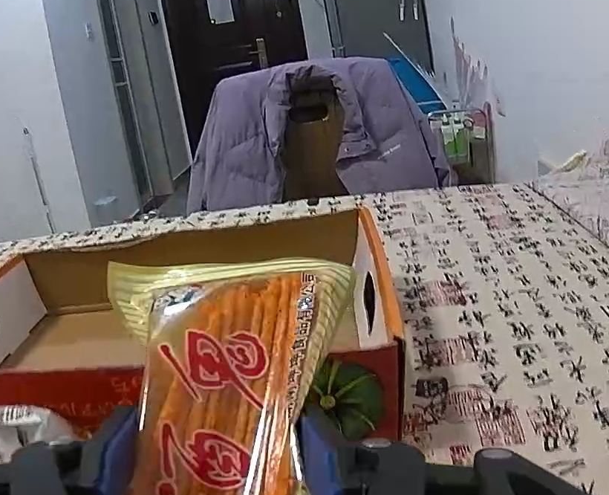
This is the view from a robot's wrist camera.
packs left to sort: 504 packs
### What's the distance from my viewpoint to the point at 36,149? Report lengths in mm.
Roughly 2733 mm from the viewpoint.

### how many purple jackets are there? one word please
one

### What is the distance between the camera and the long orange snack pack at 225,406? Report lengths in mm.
Maybe 136 mm.

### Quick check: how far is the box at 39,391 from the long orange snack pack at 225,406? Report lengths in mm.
I get 182 mm.

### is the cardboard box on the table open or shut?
the cardboard box is open at the top.

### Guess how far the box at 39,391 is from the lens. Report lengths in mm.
Its depth is about 266 mm.

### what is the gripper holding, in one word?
snacks

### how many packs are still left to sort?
there are 504 packs left to sort.

